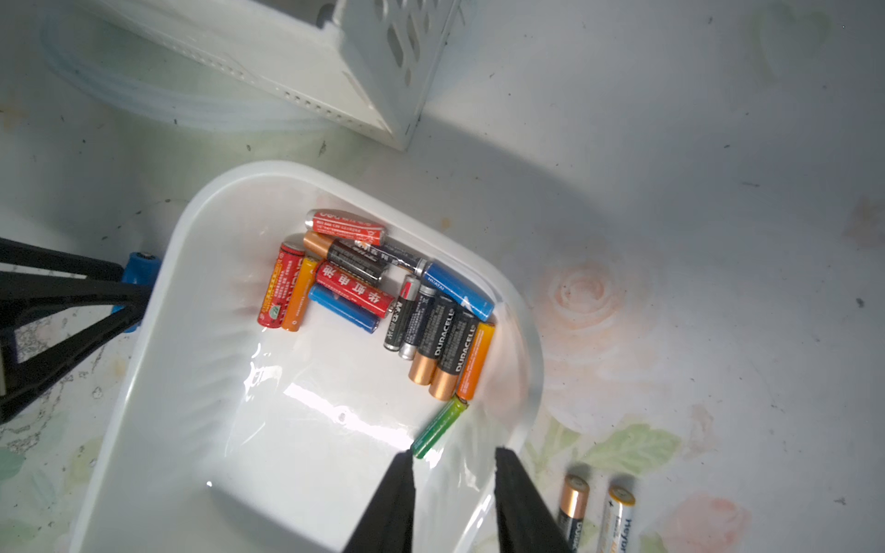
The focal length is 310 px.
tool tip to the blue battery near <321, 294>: 4.8 inches.
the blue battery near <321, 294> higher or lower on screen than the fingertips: Higher.
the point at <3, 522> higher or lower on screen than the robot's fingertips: Lower.
